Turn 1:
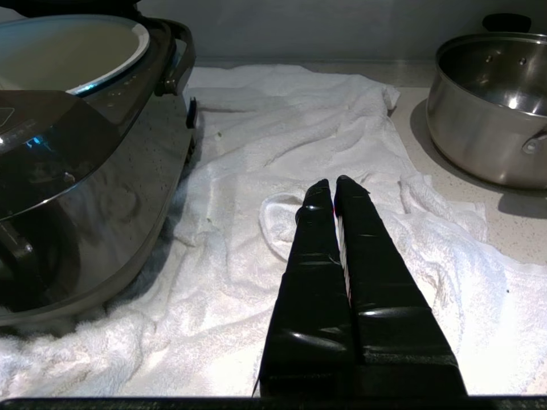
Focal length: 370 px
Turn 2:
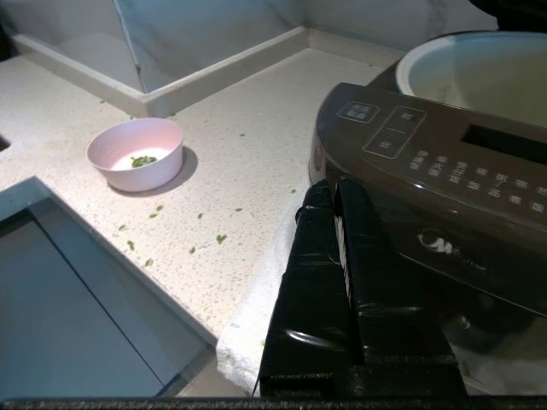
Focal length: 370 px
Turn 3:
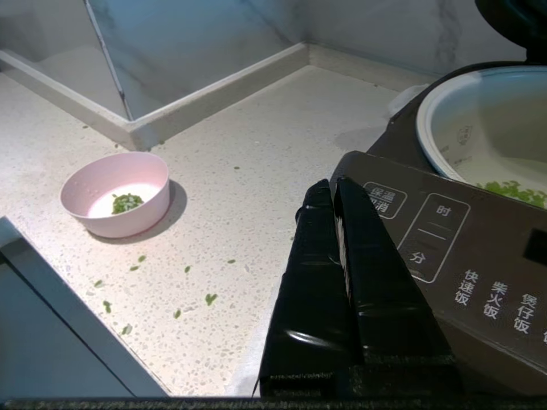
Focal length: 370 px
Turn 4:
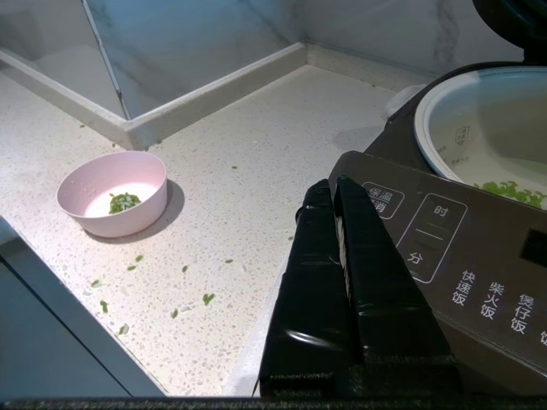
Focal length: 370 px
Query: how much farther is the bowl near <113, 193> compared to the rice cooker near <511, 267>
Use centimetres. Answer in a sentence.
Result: The depth offset of the bowl near <113, 193> relative to the rice cooker near <511, 267> is 35.5 centimeters.
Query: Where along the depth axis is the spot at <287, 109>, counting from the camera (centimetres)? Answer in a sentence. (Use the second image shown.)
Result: The range from the camera to the spot at <287, 109> is 62.1 centimeters.
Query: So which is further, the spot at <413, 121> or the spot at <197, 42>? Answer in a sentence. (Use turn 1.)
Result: As for the spot at <413, 121> and the spot at <197, 42>, the farther away is the spot at <197, 42>.
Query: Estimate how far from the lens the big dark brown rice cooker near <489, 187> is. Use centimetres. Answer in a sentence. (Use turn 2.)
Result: In camera coordinates, the big dark brown rice cooker near <489, 187> has a depth of 16.4 centimeters.
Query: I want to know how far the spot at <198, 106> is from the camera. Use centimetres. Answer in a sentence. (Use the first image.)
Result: The spot at <198, 106> lies at roughly 58.6 centimeters from the camera.
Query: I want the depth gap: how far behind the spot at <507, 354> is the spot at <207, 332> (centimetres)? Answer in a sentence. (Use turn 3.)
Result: Relative to the camera, the spot at <207, 332> is deeper than the spot at <507, 354> by 22.7 centimeters.
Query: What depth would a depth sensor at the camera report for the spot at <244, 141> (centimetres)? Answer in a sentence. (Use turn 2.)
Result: The distance from the camera to the spot at <244, 141> is 55.8 centimeters.
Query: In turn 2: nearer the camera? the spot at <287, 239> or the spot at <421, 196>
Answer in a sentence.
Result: Between the spot at <287, 239> and the spot at <421, 196>, the lens is nearest to the spot at <421, 196>.
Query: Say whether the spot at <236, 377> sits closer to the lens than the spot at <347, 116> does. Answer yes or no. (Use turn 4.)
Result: Yes.
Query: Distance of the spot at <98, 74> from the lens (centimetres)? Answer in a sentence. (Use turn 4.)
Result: The spot at <98, 74> lies at roughly 52.2 centimeters from the camera.
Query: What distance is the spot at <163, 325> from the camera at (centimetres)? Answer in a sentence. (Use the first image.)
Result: The spot at <163, 325> sits 32.7 centimeters from the camera.
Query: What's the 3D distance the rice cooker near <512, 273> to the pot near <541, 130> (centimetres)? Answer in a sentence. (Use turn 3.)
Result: The pot near <541, 130> lies at a distance from the rice cooker near <512, 273> of about 28.0 centimeters.
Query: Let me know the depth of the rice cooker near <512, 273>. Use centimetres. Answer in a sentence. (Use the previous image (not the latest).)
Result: The z-distance from the camera to the rice cooker near <512, 273> is 13.3 centimeters.
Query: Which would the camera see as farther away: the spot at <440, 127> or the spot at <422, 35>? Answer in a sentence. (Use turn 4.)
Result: Of the spot at <440, 127> and the spot at <422, 35>, the more remote from the camera is the spot at <422, 35>.
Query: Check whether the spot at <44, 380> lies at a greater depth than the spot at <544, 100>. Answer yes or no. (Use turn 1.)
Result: No.
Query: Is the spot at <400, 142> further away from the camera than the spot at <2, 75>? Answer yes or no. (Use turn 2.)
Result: No.
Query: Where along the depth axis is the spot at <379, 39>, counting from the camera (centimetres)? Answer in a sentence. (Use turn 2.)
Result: The spot at <379, 39> sits 70.9 centimeters from the camera.
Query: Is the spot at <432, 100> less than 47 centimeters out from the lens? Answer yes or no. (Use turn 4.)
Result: Yes.
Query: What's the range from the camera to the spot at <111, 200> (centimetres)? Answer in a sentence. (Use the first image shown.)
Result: The camera is separated from the spot at <111, 200> by 27.6 centimeters.
